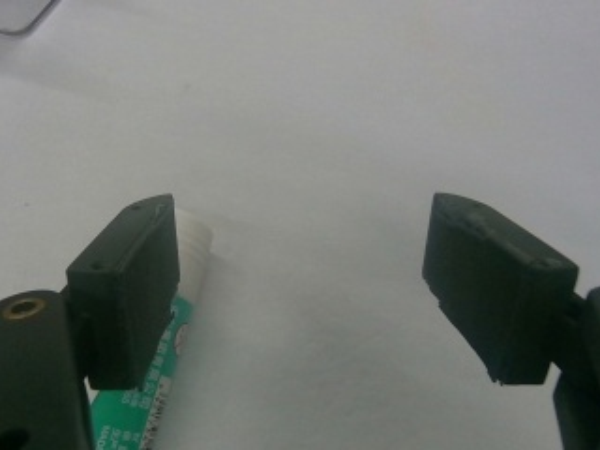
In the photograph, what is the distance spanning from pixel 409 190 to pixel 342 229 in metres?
0.034

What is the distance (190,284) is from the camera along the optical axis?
0.123 meters

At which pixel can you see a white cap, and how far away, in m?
[194,246], 0.126 m

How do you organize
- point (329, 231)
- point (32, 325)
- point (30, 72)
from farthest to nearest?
point (30, 72), point (329, 231), point (32, 325)

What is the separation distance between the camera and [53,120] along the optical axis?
0.541 ft

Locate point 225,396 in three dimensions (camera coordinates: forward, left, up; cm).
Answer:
(12.4, 2.3, -5.3)

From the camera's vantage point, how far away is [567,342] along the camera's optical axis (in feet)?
0.228

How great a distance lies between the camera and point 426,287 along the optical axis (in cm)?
14.9

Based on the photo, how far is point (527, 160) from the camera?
7.14 inches

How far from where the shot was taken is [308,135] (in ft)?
0.575

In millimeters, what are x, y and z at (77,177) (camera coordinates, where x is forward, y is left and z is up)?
(154, 87, 19)

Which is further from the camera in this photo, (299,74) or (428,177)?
(299,74)

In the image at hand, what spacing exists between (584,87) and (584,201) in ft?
0.227

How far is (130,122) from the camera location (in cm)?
16.9

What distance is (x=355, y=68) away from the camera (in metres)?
0.197

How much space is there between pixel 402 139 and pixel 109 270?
0.470 ft

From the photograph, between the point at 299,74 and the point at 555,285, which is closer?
the point at 555,285

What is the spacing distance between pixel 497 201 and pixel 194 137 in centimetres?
12.7
